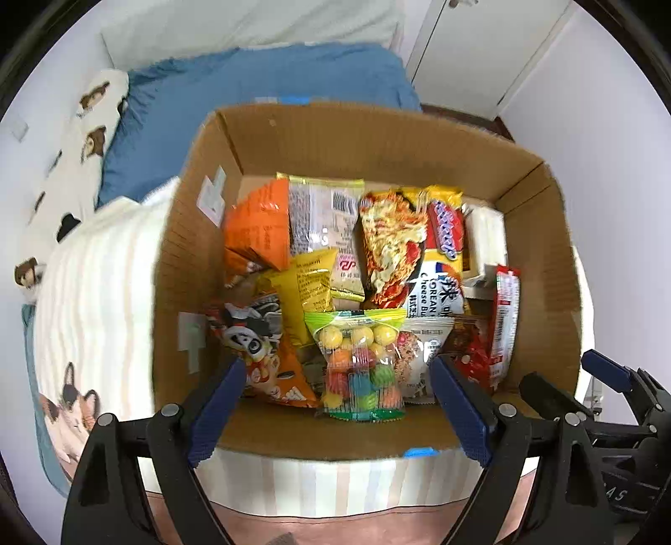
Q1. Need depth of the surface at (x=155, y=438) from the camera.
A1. 5.5 centimetres

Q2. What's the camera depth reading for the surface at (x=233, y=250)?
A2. 20.1 centimetres

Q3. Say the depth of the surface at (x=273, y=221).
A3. 19.0 centimetres

